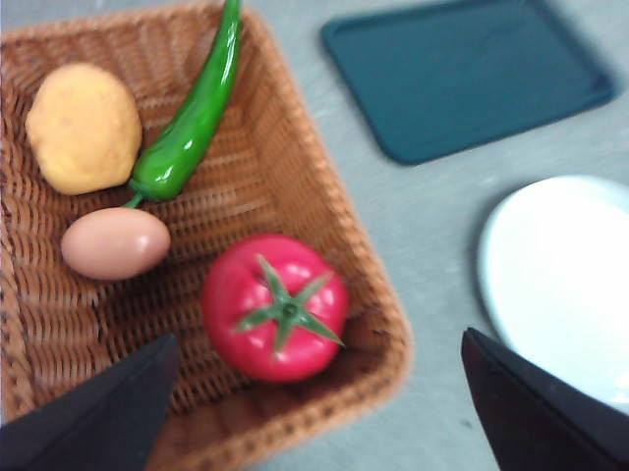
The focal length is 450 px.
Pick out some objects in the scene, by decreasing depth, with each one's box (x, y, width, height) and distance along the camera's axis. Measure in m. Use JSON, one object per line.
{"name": "dark green tray", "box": [322, 0, 293, 164], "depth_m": 0.402}
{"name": "white plate", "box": [478, 176, 151, 238], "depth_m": 0.341}
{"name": "brown wicker basket", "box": [0, 3, 412, 468], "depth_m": 0.327}
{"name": "green chili pepper", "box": [125, 0, 116, 207], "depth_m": 0.288}
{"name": "yellow potato", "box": [26, 63, 116, 131], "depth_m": 0.264}
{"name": "brown egg", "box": [61, 207, 110, 74], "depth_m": 0.257}
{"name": "red tomato", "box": [202, 234, 147, 148], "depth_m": 0.224}

